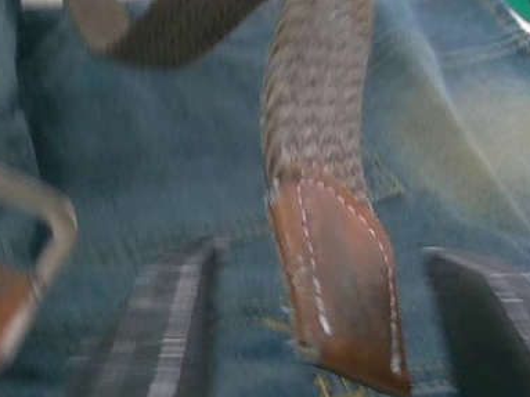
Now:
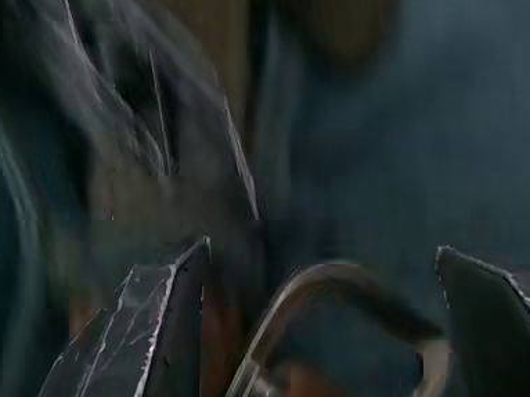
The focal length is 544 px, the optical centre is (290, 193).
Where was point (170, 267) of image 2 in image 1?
on the gripper
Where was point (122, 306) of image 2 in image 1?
on the gripper
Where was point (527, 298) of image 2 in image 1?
on the gripper
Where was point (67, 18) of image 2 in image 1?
out of view
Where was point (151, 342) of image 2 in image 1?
on the gripper
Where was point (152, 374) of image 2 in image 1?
on the gripper
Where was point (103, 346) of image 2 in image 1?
on the gripper
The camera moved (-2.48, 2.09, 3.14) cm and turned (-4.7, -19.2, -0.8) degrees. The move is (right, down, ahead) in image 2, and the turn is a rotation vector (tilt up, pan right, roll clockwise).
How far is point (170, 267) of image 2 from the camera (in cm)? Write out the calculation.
Match in image 1: it moves with the camera, so can't triangulate
Estimated depth ~ 7.4 cm
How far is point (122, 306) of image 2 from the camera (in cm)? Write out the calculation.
Match in image 1: it moves with the camera, so can't triangulate
Estimated depth ~ 6.7 cm
